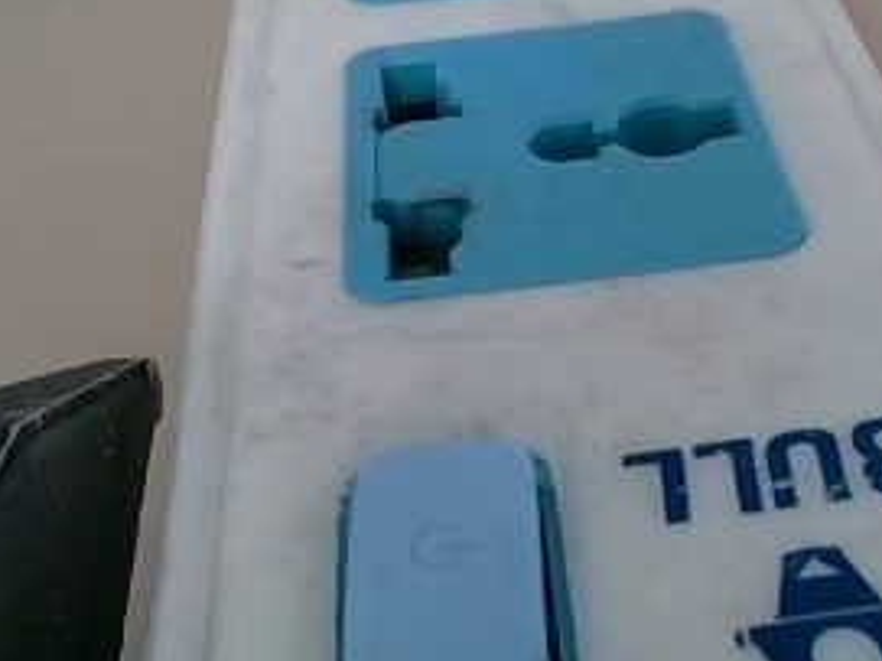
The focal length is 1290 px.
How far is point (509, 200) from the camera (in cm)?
9.6
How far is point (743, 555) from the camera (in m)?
0.071
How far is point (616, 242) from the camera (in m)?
0.091
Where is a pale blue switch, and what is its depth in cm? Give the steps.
Location: (444, 577)
Edges: (339, 602), (543, 587)
Apparent size = sqrt((543 - 339)^2 + (602 - 587)^2) = 205 px
Physical size ≈ 1.1 cm
Distance = focal length * physical size / apparent size = 1290 * 1.1 / 205 = 6.9 cm
